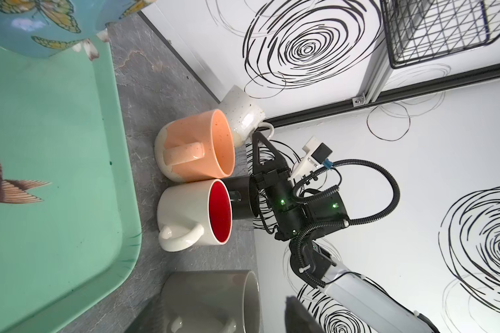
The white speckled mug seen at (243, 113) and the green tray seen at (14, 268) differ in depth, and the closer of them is the green tray.
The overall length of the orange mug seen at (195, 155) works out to 4.7 inches.
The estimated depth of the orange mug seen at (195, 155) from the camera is 9.8 inches.
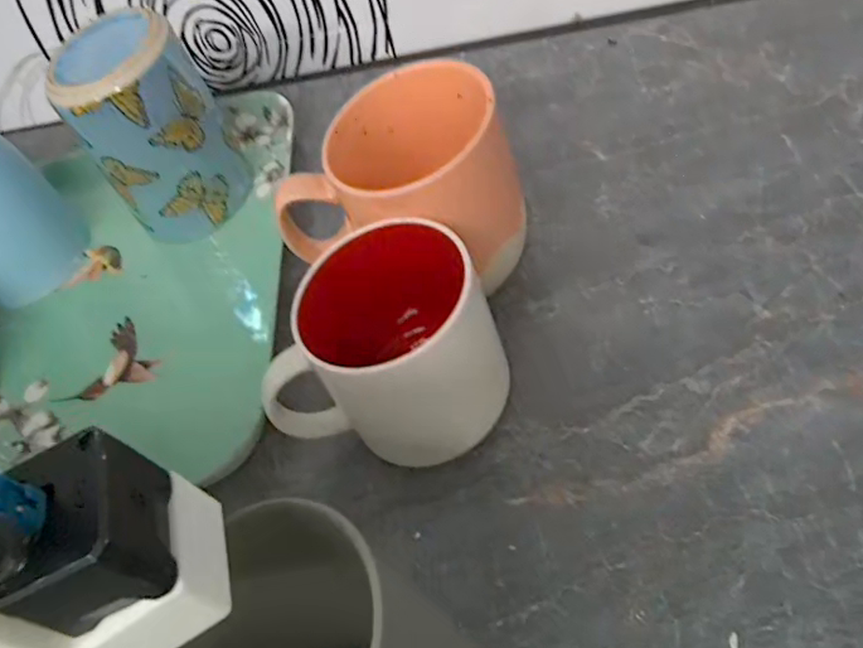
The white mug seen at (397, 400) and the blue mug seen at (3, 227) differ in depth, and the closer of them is the white mug.
